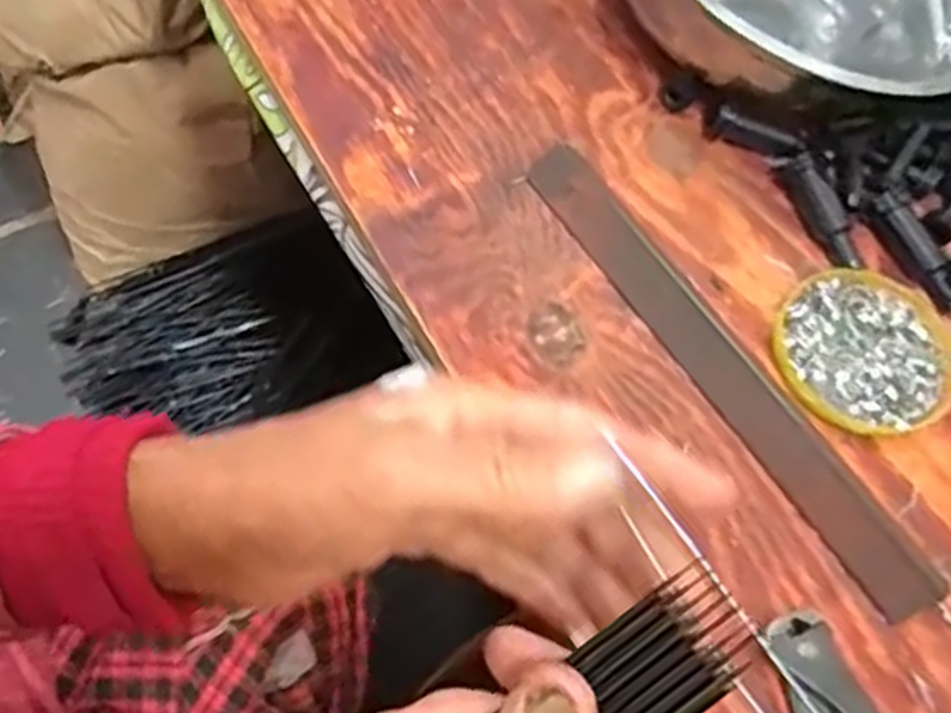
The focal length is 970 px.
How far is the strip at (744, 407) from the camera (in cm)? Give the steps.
Opposite edges: (546, 150), (922, 607)
Real span ~ 28.7 cm
Span in the image = sqrt((922 - 546)**2 + (607 - 150)**2) = 592 px
Depth = focal length * real span / span in the image = 970 * 28.7 / 592 = 47.0 cm
